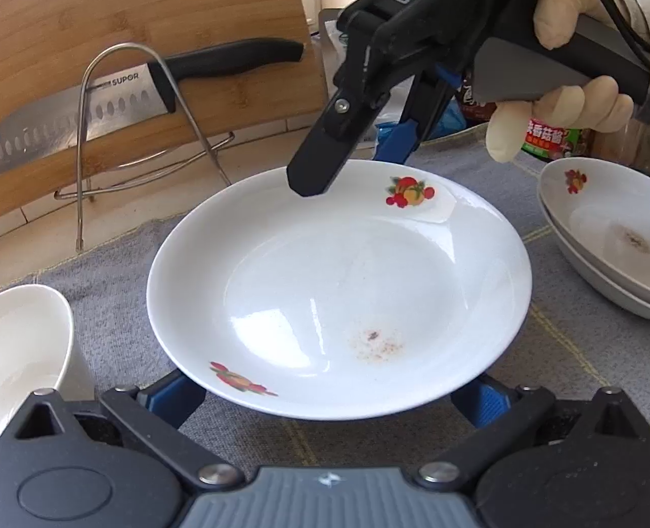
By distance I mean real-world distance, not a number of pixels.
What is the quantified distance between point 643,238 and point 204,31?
0.412 meters

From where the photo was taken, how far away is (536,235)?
9.78 inches

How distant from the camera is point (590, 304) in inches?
7.65

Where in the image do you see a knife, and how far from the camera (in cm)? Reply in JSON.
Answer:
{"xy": [96, 117], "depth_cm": 24.6}

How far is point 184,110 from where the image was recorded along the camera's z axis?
0.892 feet

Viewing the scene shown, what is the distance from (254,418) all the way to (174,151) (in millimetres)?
289

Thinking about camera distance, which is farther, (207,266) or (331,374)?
(207,266)

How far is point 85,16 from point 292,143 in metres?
0.255

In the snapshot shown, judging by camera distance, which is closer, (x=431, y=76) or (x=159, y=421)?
(x=159, y=421)

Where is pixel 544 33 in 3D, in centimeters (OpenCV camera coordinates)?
(10.0, -10.6, 12.8)

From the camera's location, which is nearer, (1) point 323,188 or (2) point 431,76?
(1) point 323,188

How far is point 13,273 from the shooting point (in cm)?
25.8

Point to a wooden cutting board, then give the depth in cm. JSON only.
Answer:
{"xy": [121, 60], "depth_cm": 24.0}

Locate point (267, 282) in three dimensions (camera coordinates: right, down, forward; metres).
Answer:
(-0.029, 0.009, 0.192)

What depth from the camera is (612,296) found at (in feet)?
0.573

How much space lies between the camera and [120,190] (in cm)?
34.2

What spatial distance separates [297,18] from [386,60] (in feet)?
0.789

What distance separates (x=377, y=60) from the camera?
109mm

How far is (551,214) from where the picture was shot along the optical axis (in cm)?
20.4

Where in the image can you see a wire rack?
[130,135]
